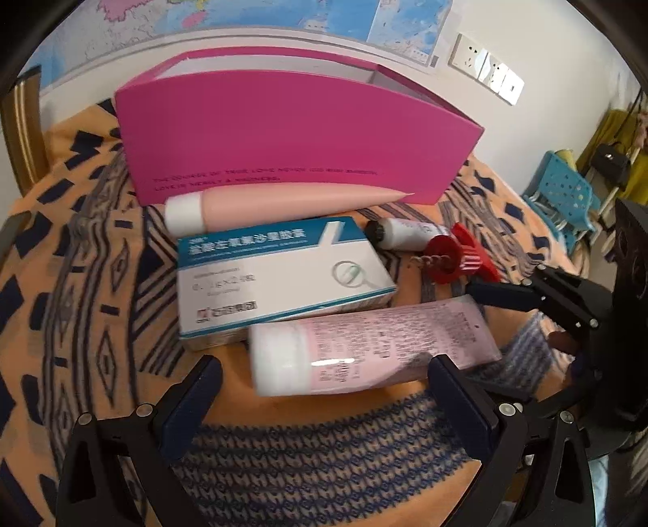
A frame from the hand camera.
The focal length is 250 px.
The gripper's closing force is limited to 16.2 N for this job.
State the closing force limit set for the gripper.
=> The closing force limit is 16.2 N.
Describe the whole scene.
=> Two capped tubes, a blue-and-white carton, a small bottle and a red plastic item lie on an orange and navy patterned cloth, with a large open box behind them. Black gripper parts come in from the bottom and right. A map and white sockets are on the wall, and a turquoise plastic item is in the background on the right.
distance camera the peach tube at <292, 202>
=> roughly 144 millimetres
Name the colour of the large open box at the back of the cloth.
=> Magenta pink
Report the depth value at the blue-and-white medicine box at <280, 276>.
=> roughly 129 millimetres
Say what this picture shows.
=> A black robotic gripper reaches toward tubes, a small carton and other items lying on a patterned cloth in front of a large open box.
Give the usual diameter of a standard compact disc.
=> 12 centimetres
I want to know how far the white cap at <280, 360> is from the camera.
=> roughly 94 millimetres
